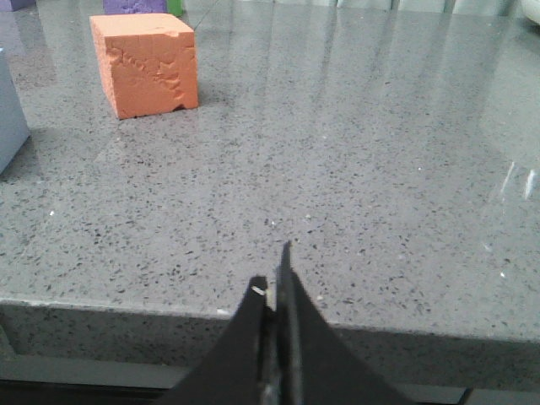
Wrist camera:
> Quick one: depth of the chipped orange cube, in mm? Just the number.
292
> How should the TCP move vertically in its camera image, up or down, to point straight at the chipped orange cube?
up
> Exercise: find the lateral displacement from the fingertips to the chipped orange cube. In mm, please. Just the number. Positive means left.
90
